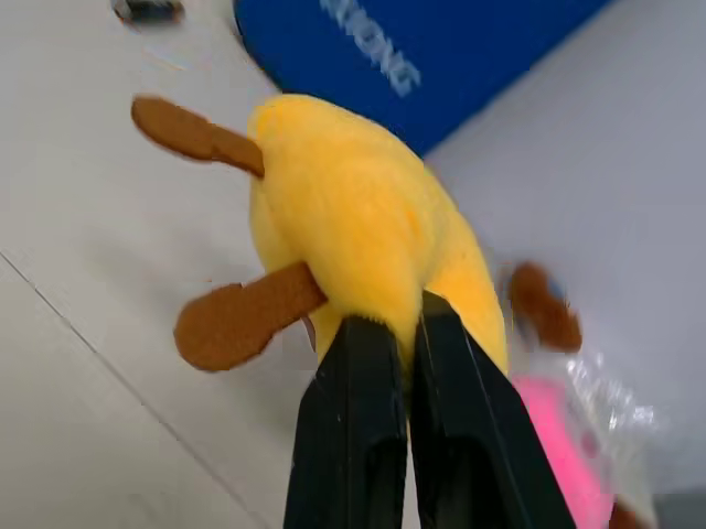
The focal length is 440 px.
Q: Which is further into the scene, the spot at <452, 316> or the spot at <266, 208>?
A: spot at <266, 208>
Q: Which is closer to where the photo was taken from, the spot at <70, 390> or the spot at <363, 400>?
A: spot at <363, 400>
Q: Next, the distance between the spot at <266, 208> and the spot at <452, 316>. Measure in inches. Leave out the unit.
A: 2.2
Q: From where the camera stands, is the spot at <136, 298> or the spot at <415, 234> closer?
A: spot at <415, 234>
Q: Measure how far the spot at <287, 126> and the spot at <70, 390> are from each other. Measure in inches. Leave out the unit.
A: 4.7
